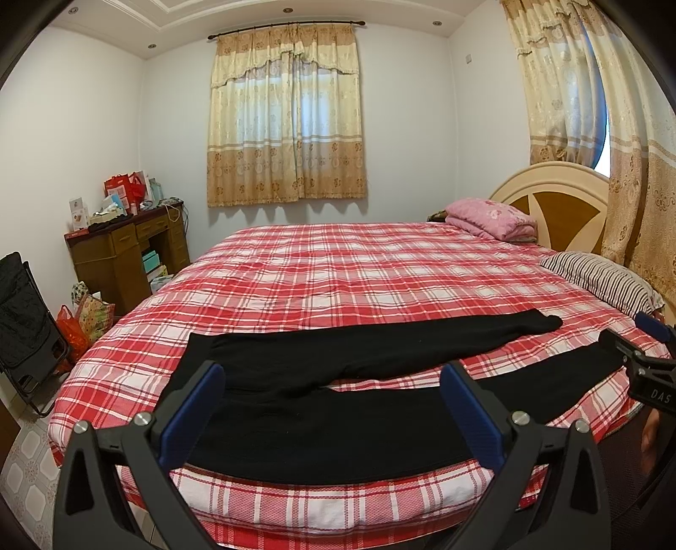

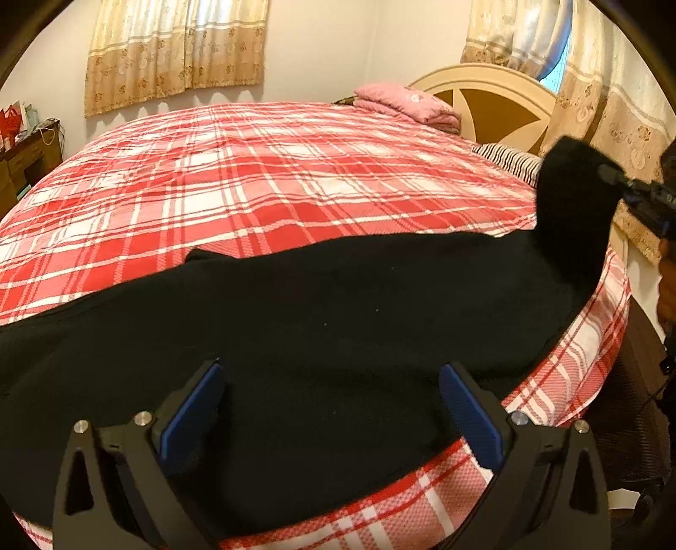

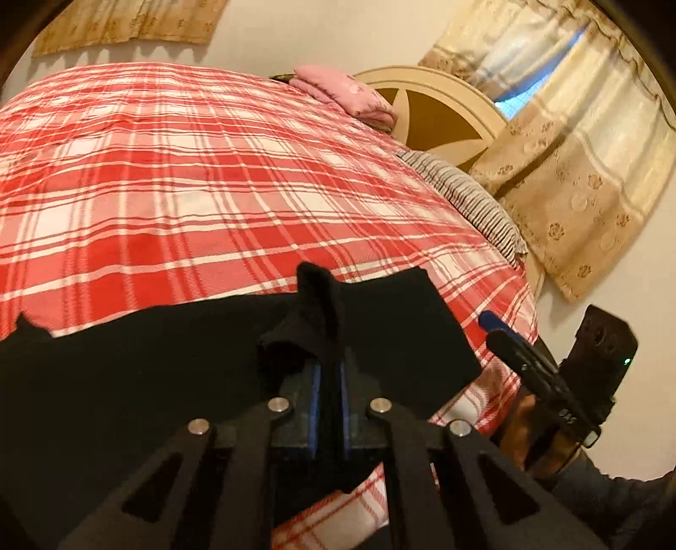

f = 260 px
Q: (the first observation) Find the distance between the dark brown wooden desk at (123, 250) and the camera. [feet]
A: 4.6 feet
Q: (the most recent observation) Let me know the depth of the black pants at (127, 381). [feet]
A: 0.4 feet
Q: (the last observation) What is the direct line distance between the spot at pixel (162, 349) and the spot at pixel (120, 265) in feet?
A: 0.3 feet
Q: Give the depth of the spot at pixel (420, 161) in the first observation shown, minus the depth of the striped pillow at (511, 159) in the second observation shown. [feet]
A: 4.9 feet
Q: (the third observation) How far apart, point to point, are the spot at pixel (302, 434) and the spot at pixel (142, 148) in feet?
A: 1.3 feet
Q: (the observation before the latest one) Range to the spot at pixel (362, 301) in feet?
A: 0.6 feet
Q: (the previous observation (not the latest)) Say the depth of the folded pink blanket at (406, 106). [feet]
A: 3.5 feet
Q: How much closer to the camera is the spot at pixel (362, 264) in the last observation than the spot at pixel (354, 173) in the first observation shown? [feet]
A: 6.4 feet
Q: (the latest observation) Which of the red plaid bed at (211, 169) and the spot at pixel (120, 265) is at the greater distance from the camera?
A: the red plaid bed at (211, 169)
